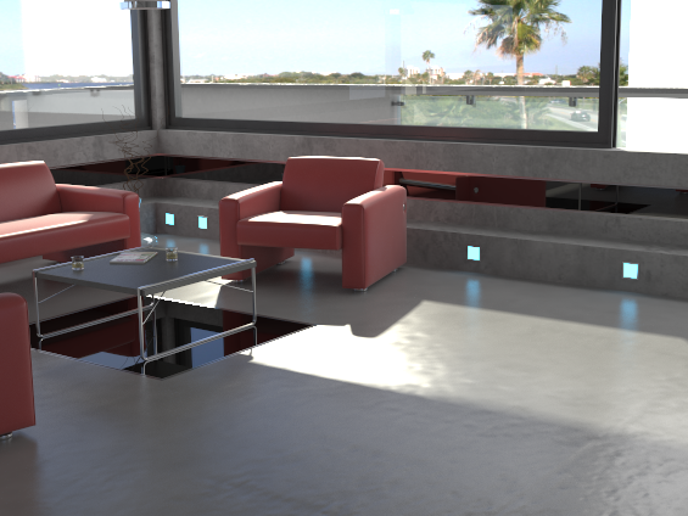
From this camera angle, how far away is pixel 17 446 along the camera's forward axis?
193 inches

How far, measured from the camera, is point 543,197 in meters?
8.50

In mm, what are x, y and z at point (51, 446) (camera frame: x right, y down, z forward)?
(-1331, 857, 4887)

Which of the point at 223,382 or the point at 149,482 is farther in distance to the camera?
the point at 223,382

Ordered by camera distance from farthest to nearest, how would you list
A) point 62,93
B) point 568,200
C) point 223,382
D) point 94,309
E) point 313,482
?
point 62,93 → point 568,200 → point 94,309 → point 223,382 → point 313,482

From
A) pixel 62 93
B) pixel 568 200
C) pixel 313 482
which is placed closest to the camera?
pixel 313 482

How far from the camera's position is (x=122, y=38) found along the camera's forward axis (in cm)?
1051

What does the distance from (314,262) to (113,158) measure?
8.60 feet

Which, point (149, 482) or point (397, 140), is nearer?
point (149, 482)

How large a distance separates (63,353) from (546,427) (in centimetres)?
293

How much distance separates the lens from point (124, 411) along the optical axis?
5.34 metres

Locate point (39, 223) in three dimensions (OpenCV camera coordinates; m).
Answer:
(-2.24, -0.26, 7.88)

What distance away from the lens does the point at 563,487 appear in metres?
4.39

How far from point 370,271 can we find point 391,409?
2.59 m

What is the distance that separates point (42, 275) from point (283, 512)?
307cm

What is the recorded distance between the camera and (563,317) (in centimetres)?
710

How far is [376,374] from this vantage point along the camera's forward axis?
5916 mm

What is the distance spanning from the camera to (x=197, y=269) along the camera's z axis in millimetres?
6661

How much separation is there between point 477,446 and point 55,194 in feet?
16.7

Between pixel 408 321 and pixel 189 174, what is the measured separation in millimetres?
4320

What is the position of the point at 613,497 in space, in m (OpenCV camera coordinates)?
(1.06, 0.94, 4.29)

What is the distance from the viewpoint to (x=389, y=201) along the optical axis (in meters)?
8.16

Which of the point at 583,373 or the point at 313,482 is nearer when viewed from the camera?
the point at 313,482
